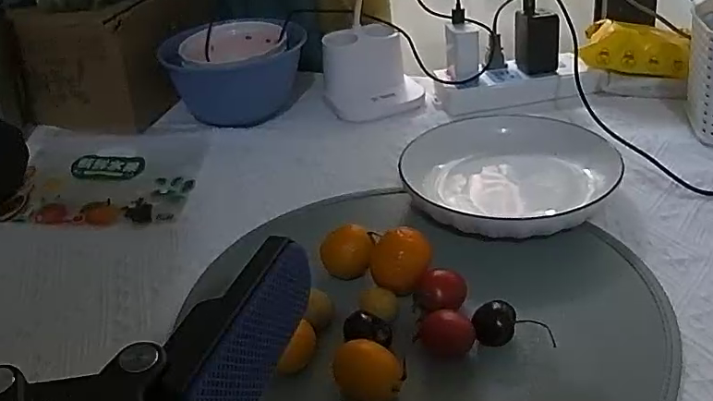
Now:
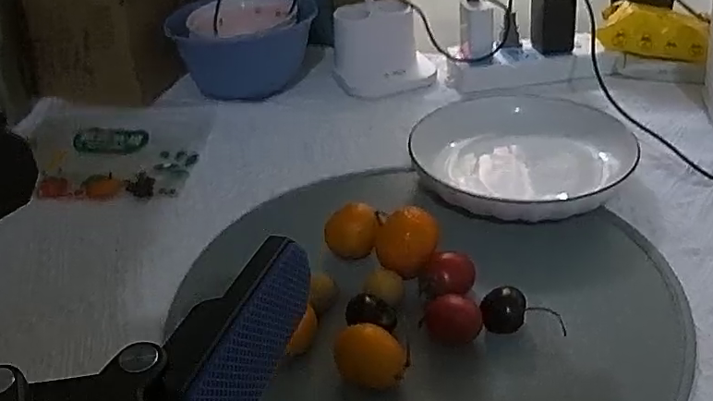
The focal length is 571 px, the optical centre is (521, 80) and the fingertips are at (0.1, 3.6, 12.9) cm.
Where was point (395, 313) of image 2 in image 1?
[390, 329]
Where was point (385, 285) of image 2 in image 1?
[380, 303]
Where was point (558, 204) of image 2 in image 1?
[545, 220]
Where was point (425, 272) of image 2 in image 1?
[418, 289]
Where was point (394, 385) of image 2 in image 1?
[391, 398]
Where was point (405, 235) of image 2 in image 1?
[399, 254]
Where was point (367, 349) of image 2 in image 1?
[364, 363]
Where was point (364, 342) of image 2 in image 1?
[361, 357]
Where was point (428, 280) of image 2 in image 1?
[421, 297]
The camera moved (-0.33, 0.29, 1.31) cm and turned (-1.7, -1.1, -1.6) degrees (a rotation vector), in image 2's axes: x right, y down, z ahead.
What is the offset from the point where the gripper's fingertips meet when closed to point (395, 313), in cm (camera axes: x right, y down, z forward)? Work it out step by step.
Match in image 1: (390, 329)
Lens distortion: too large to triangulate
Depth by eye ≈ 29.1 cm
Right of the camera ≈ -6.9 cm
Down from the camera ≈ 12.9 cm
Offset = (right, down, depth) − fingertips = (-6.9, 12.9, 29.1) − (0.1, 3.6, 12.9) = (-7.0, 9.3, 16.2) cm
Between the fingers? no
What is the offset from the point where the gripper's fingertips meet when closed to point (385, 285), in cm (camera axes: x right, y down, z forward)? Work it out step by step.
Match in image 1: (380, 303)
Lens distortion: too large to triangulate
Depth by eye ≈ 30.4 cm
Right of the camera ≈ -7.7 cm
Down from the camera ≈ 11.7 cm
Offset = (right, down, depth) − fingertips = (-7.7, 11.7, 30.4) − (0.1, 3.6, 12.9) = (-7.8, 8.1, 17.5) cm
Between the fingers? no
